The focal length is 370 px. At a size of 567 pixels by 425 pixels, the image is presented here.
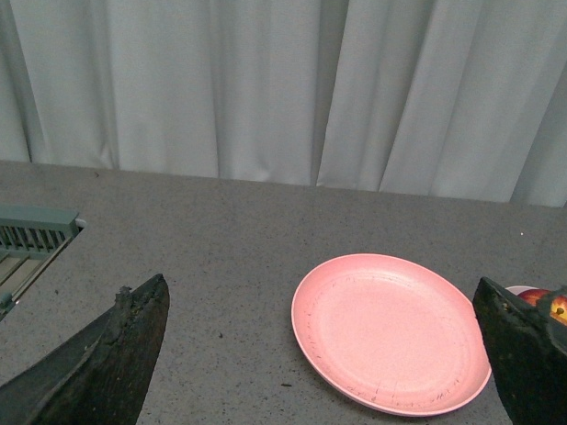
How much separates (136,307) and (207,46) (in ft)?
2.031

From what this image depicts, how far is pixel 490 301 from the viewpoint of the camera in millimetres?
91

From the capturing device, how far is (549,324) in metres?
0.077

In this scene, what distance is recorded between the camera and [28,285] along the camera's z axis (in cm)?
48.1

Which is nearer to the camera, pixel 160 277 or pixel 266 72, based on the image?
pixel 160 277

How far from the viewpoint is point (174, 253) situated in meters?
0.537

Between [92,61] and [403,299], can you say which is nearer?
[403,299]

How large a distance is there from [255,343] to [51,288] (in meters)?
0.277

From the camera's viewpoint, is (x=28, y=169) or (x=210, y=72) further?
(x=28, y=169)

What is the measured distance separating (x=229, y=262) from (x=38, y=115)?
1.665ft

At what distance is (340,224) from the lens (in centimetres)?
62.7

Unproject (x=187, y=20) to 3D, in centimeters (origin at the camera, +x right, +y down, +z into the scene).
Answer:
(-15.5, -30.9, 59.4)

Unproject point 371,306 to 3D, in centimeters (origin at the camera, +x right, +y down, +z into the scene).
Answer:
(11.2, 11.9, 46.1)

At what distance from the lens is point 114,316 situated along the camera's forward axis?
3.09 inches

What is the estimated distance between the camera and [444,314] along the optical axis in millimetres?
453

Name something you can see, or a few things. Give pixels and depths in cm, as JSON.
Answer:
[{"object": "apple", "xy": [560, 308], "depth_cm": 38.3}, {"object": "grey-green slatted rack", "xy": [28, 238], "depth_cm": 59.4}, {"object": "plate", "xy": [391, 332], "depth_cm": 42.6}]

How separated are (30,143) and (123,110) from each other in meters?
0.233

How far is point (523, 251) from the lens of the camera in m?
0.596
